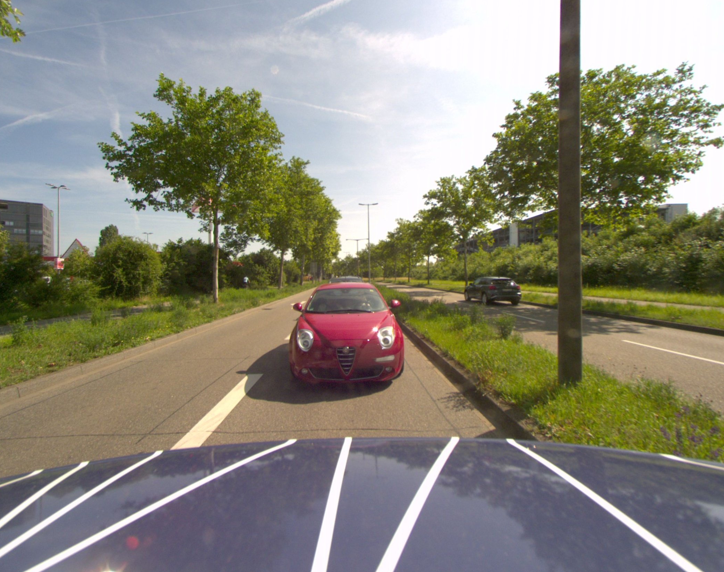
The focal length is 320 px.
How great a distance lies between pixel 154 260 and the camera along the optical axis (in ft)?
64.6

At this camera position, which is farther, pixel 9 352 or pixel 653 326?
pixel 653 326

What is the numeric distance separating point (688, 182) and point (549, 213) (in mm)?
5592

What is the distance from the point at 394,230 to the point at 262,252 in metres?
26.1

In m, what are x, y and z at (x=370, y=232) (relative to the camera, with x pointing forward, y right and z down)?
(37.74, 0.92, -6.40)

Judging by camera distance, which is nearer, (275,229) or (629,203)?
(629,203)

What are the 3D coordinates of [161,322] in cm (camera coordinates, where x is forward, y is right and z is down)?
(1026, -668, 122)

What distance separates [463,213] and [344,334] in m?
28.7

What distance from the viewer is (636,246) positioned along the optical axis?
2918 cm

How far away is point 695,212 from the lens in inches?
1155

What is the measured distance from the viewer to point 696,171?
47.4ft

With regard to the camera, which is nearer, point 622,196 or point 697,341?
point 697,341

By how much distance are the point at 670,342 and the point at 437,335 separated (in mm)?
6193

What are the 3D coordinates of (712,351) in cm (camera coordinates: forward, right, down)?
(740, 778, 146)

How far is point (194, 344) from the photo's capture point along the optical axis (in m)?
8.28

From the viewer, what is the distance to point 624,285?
26.5 meters

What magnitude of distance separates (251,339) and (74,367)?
12.8 ft

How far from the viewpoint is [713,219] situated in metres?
26.5

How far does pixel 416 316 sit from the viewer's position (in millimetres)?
9877

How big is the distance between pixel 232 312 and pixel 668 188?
1810 centimetres

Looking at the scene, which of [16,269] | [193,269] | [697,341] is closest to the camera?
[697,341]

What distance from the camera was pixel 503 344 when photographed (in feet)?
22.3

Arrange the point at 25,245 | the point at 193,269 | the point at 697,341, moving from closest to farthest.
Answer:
the point at 697,341, the point at 25,245, the point at 193,269
